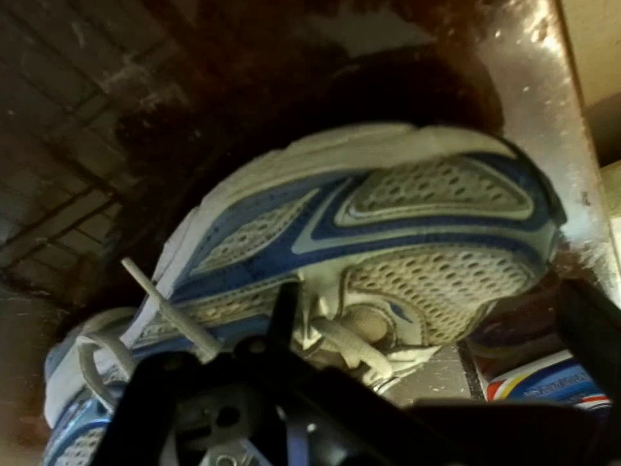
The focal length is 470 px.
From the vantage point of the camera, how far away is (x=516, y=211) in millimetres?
143

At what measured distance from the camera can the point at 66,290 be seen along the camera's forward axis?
0.758 ft

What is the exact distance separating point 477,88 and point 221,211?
0.309 ft

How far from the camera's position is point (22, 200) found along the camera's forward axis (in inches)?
7.40

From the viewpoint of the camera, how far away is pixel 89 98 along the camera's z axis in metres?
0.16

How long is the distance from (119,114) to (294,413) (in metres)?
0.12

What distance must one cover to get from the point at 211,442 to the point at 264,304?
0.06 metres

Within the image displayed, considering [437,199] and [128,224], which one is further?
[128,224]

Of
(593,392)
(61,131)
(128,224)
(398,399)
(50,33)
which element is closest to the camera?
(50,33)

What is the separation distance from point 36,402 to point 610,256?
352mm

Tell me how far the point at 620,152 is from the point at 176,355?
1.33 m

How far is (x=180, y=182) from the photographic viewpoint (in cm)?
18.5

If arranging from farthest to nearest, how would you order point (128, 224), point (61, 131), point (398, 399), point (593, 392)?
point (398, 399)
point (593, 392)
point (128, 224)
point (61, 131)

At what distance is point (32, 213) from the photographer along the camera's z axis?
0.19m

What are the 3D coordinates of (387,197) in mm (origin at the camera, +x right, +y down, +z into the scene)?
(23, -11, 143)

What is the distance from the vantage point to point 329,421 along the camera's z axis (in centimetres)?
8.6

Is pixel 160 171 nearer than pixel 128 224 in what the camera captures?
Yes

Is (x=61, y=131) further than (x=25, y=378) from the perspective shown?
No

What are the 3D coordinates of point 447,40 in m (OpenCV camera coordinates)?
(0.042, -0.059, 0.144)

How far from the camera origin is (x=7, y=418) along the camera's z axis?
329 mm

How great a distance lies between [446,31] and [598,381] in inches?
4.43

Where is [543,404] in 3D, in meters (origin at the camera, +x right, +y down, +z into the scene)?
(0.047, 0.035, 0.093)

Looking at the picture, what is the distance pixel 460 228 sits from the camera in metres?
0.14
